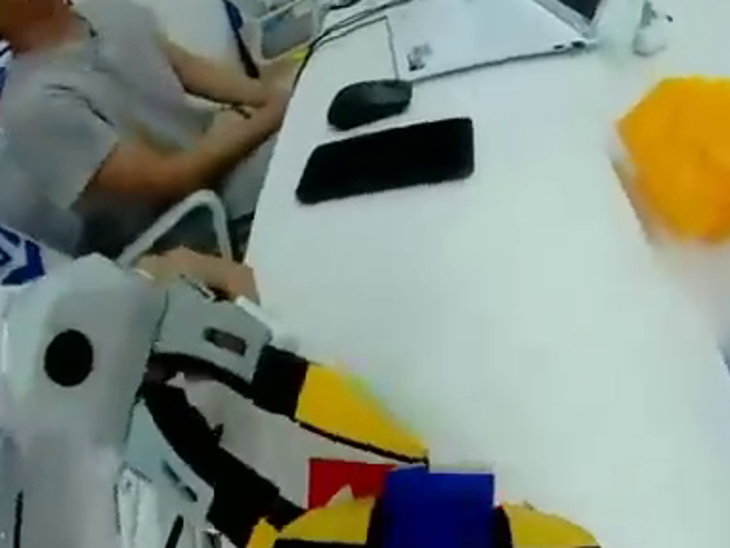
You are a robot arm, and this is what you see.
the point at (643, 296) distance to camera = 21.3 cm
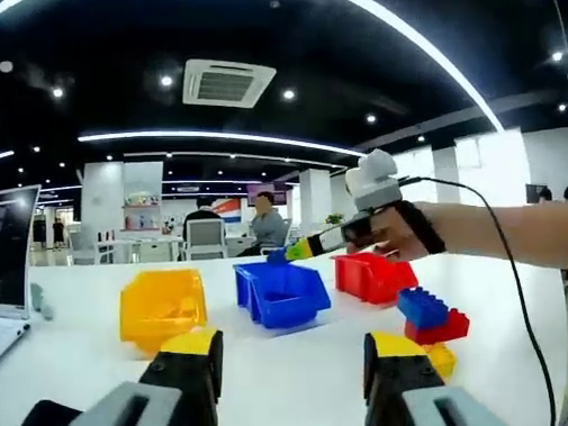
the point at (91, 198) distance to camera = 377.8 cm
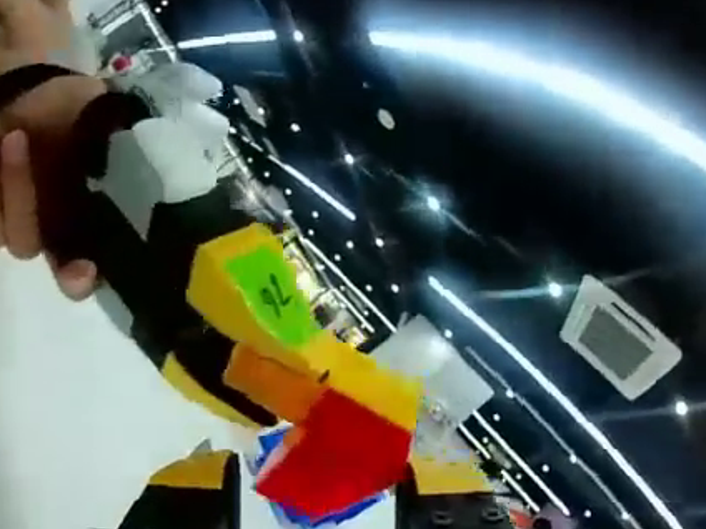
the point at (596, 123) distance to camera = 162.5 cm
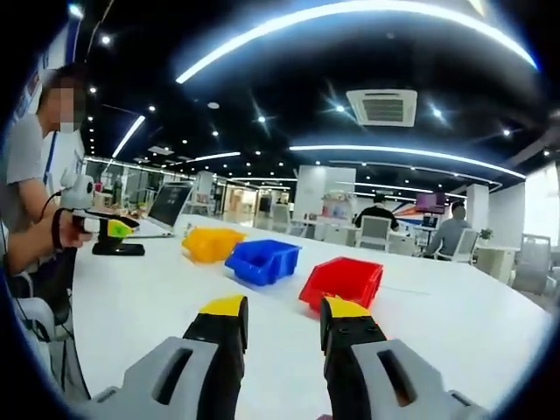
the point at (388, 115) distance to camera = 207.3 cm
